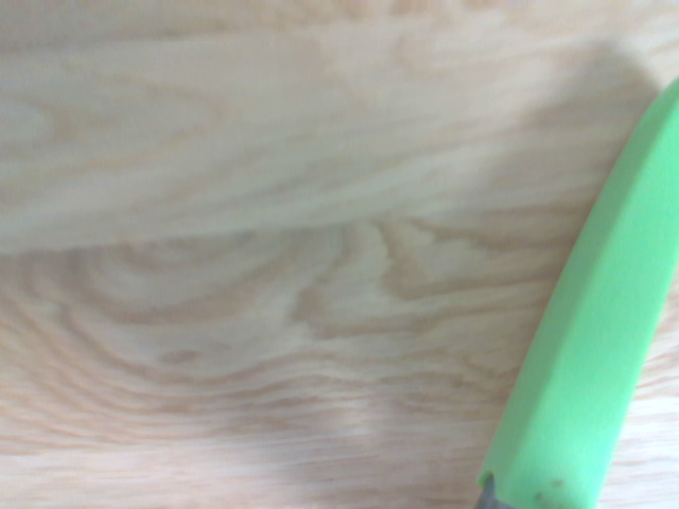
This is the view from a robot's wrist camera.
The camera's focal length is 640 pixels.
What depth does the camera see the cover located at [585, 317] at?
5.4 inches
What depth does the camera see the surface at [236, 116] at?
6.4 inches
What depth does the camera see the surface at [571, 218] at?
6.3 inches
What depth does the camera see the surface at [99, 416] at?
6.3 inches
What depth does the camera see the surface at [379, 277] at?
6.3 inches
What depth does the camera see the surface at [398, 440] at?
6.2 inches
